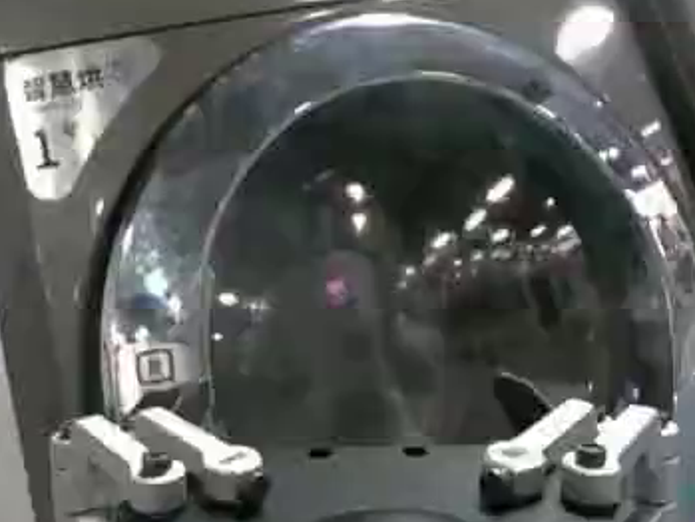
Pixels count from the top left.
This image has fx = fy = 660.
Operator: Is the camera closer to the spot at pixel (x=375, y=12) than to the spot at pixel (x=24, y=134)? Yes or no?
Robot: no
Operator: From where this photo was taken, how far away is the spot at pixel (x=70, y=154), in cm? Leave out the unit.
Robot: 50.4
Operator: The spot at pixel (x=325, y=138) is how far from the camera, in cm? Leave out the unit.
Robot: 56.4
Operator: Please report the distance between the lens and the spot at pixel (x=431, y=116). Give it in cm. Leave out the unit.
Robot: 58.6
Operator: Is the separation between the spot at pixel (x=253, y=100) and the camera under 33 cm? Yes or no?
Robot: no
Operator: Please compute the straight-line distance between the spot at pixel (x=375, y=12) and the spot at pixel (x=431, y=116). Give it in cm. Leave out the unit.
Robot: 12.0
